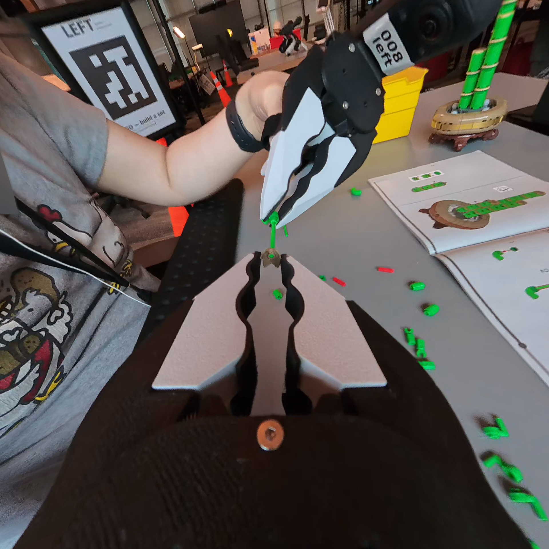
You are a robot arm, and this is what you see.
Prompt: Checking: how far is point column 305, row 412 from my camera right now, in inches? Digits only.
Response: 7.1

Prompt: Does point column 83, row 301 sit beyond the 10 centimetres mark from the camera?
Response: Yes.

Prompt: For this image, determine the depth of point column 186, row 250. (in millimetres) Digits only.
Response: 344

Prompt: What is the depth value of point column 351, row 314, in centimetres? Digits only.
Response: 8.8

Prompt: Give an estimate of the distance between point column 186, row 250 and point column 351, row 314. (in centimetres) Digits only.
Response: 30.7

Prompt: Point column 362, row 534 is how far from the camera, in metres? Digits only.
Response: 0.038

